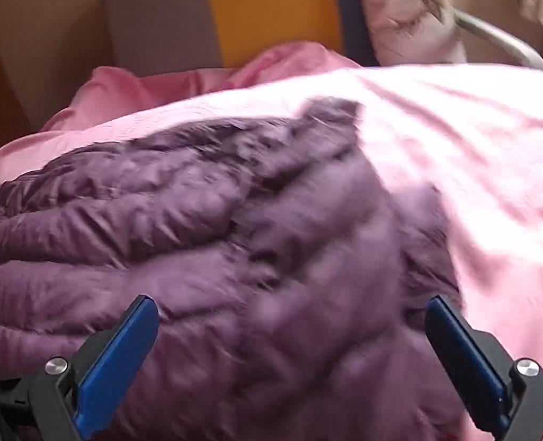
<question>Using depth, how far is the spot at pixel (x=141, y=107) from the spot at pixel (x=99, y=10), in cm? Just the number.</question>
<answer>60.2</answer>
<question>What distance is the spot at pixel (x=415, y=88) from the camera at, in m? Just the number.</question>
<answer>0.371</answer>
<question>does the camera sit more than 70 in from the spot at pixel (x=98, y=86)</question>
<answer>Nope.</answer>
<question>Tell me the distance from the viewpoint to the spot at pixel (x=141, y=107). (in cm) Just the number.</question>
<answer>93.4</answer>
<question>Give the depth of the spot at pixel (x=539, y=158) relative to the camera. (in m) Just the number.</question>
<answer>0.251</answer>
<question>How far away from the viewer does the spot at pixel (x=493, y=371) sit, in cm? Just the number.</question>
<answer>6.4</answer>
